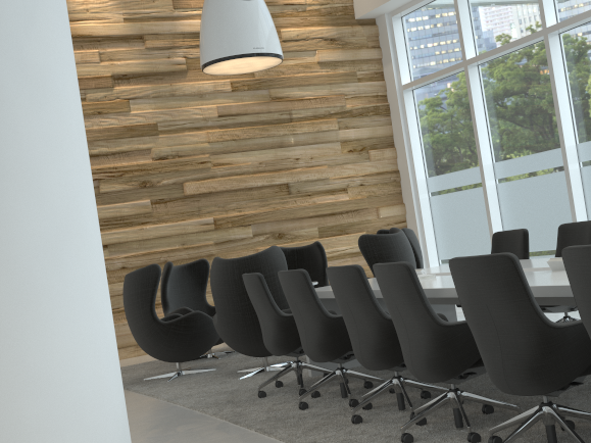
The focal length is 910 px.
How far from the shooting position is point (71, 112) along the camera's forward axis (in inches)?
123

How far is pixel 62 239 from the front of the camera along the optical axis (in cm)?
298

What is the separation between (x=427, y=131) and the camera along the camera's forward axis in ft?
42.9

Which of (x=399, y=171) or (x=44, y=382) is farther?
(x=399, y=171)

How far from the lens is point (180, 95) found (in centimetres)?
1237

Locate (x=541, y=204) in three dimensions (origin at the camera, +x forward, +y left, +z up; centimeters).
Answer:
(1110, -307, 21)

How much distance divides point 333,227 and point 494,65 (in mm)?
3256

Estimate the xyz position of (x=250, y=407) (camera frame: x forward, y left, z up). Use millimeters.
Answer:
(6633, 322, -1354)

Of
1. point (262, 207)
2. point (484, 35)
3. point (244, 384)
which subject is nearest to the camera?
point (244, 384)

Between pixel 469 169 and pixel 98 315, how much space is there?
9.78 m

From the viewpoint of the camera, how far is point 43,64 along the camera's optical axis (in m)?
3.02

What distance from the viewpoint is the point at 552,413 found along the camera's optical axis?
4.07m

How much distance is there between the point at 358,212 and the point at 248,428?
748cm

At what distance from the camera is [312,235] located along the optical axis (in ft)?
42.3

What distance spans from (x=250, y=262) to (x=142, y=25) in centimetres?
536

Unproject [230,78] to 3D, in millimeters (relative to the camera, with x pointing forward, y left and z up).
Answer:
(12650, 897, 1987)

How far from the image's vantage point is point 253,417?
6.20m

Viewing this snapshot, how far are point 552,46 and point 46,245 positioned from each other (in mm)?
8649

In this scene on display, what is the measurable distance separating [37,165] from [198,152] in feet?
31.1

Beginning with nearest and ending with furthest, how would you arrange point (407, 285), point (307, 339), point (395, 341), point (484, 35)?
point (407, 285) < point (395, 341) < point (307, 339) < point (484, 35)

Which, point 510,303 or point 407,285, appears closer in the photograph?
point 510,303

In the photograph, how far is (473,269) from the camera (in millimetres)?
4029

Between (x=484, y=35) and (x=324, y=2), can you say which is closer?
(x=484, y=35)
